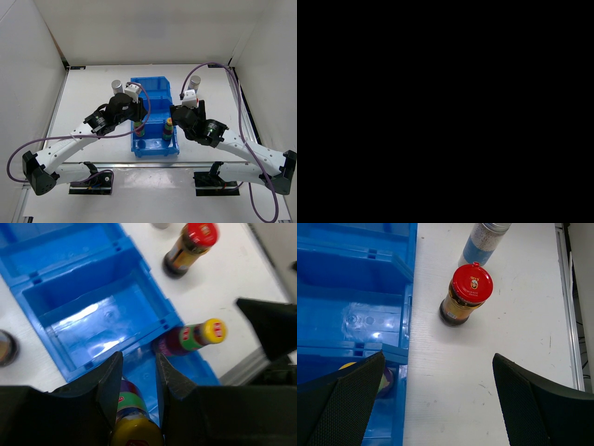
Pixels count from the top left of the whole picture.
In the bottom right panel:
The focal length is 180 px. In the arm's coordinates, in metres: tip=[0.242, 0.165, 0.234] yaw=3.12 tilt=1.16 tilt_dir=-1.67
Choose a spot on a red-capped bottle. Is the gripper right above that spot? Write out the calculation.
Red-capped bottle: pixel (466, 292)
Where the gripper would land: (421, 374)
Gap right in the picture ~ 0.055 m
Gap up in the picture ~ 0.113 m
Picture right, in the arm's axes = (cos(yaw), sin(yaw)) = (cos(3.12), sin(3.12)) = (-1.000, 0.022)
Picture up, in the arm's axes = (-sin(yaw), cos(yaw)) = (-0.022, -1.000)
Move = gap right * picture right + gap up * picture up = 0.055 * (-1.000, 0.022) + 0.113 * (-0.022, -1.000) = (-0.057, -0.112) m
New position = tip + move = (0.242, 0.165) + (-0.057, -0.112) = (0.185, 0.053) m
Distance to move = sqrt((-0.057)**2 + (-0.112)**2) = 0.126 m
Lined up (within 0.02 m)? 0.126 >= 0.02, so no
